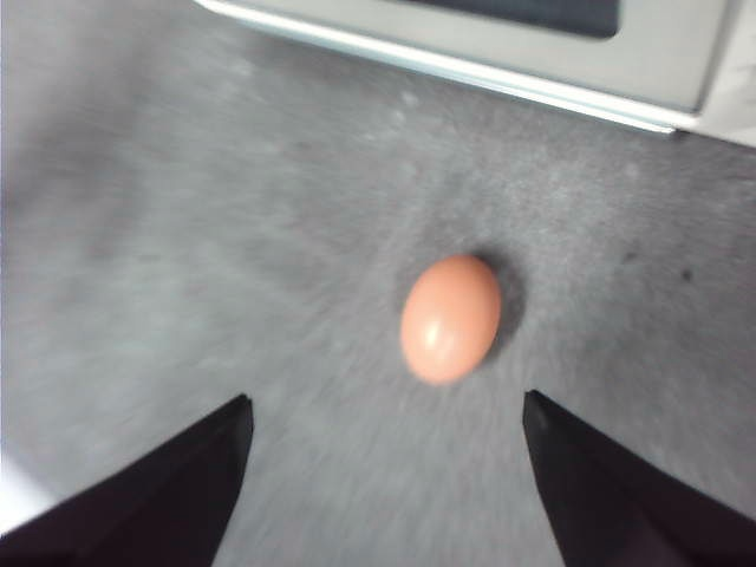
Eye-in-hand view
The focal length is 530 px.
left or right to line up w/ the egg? Right
